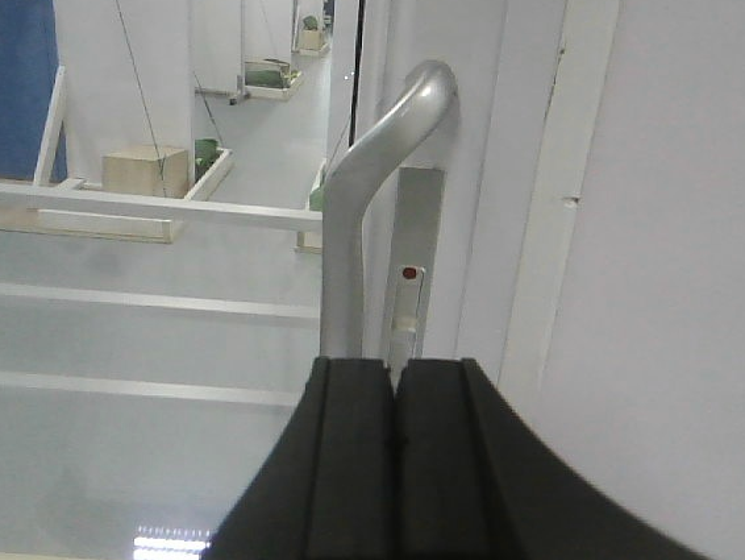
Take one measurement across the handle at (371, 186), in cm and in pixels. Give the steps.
True size ≈ 15.6 cm
Endpoints: (319, 334), (414, 69)
Size in the image = sqrt((414 - 319)^2 + (334 - 69)^2) = 282 px
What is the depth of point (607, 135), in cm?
37.3
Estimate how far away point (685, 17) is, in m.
0.35
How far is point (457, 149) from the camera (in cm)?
37.1
